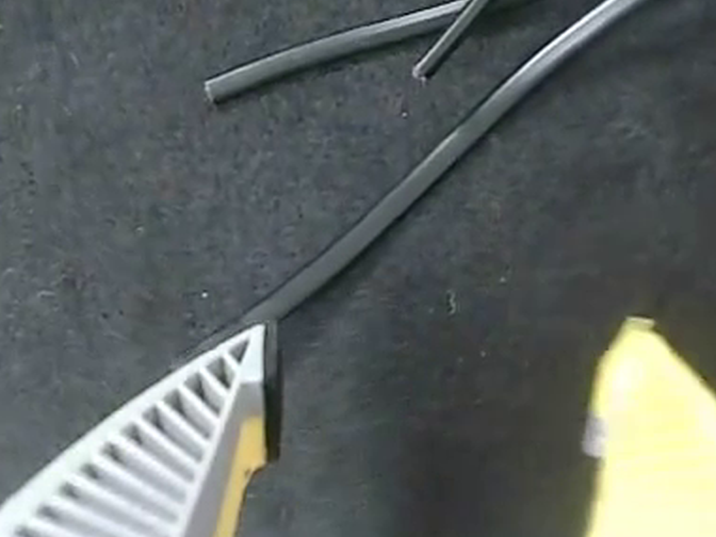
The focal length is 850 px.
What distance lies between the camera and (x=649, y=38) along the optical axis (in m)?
0.16

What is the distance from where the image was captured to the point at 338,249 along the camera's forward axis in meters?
0.16

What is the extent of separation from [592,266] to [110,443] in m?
0.09

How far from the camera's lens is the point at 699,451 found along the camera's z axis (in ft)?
0.34

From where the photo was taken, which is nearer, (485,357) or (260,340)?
(260,340)

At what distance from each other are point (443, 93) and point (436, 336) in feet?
0.15

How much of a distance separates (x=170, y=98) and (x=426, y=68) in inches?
2.05

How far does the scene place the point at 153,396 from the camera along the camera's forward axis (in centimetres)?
10.8

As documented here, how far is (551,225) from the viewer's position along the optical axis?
158mm

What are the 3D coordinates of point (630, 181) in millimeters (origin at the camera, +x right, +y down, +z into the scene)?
(50, -16, 158)

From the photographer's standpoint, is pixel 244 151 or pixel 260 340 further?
pixel 244 151

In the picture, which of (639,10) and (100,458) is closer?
(100,458)

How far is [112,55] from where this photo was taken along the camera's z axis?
0.562 ft

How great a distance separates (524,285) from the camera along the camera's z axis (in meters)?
0.16

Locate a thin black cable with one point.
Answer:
(488, 117)

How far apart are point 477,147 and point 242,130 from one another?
4.6 centimetres

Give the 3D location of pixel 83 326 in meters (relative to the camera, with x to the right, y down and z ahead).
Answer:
(-0.052, 0.011, 0.162)

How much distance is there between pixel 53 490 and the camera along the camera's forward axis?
93 mm
